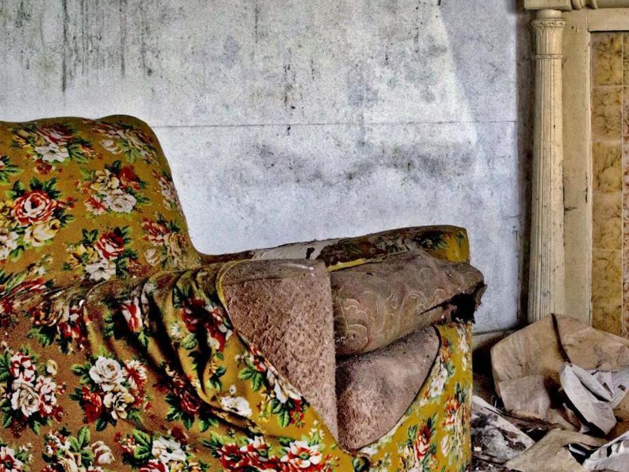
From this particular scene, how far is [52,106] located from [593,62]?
5.79 ft

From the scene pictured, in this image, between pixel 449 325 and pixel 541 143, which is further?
pixel 541 143

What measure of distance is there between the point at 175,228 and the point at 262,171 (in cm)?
83

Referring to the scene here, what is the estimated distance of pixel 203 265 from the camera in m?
2.86

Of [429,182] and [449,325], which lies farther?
[429,182]

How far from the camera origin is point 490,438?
129 inches

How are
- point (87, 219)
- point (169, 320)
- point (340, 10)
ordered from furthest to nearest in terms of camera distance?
point (340, 10)
point (87, 219)
point (169, 320)

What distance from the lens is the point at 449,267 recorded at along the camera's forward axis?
2691 mm

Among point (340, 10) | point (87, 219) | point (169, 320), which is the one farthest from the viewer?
point (340, 10)

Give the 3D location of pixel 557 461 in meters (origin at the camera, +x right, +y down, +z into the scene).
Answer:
(0.64, 0.59, 3.09)

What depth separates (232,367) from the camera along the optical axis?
2196 millimetres

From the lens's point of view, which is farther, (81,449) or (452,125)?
(452,125)

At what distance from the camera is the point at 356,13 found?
3.78 meters

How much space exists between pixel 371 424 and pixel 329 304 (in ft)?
0.98

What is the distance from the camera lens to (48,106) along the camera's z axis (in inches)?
132

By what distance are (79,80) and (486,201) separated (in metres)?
1.46

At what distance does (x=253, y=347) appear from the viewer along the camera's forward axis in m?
2.18

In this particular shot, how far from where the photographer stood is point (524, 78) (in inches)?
159

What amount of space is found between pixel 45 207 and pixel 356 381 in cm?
80

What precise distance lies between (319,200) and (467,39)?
76 cm

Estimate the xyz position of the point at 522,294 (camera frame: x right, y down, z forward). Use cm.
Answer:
(72, 20, 409)

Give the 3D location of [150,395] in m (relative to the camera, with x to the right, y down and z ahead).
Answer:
(-0.32, 0.31, 2.31)

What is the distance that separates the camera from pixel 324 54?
12.3 feet
